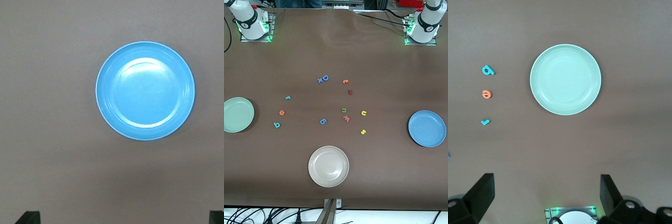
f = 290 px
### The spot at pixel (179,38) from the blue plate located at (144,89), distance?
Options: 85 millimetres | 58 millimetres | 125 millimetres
125 millimetres

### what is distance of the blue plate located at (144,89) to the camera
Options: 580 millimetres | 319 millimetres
580 millimetres

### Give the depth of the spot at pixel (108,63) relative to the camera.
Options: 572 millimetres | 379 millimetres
572 millimetres

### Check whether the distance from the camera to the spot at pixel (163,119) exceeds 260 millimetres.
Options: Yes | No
Yes

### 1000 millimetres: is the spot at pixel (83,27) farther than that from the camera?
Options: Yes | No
No

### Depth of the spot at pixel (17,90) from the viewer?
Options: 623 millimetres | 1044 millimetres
623 millimetres

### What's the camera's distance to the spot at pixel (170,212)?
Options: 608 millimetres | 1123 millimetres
608 millimetres

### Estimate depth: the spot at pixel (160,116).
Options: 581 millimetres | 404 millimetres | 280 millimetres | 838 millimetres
581 millimetres

